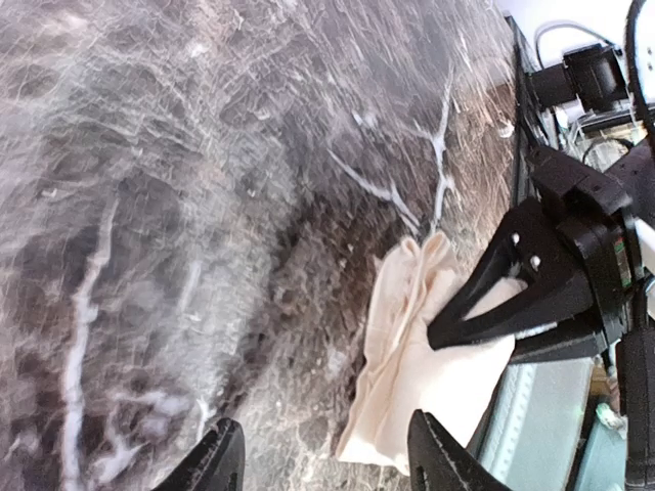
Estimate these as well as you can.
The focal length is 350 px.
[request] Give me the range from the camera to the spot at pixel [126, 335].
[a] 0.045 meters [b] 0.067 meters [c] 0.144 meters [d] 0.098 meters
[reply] d
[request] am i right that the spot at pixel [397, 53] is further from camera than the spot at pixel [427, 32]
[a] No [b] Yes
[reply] a
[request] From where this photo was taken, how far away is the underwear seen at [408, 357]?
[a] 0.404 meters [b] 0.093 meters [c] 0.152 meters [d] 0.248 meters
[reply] c
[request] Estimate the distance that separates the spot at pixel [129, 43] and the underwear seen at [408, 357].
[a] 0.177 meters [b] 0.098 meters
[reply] a
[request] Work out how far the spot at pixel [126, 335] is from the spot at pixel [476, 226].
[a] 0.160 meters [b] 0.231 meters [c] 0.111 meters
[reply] b
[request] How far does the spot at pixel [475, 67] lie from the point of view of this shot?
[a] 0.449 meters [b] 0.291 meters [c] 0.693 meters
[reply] b
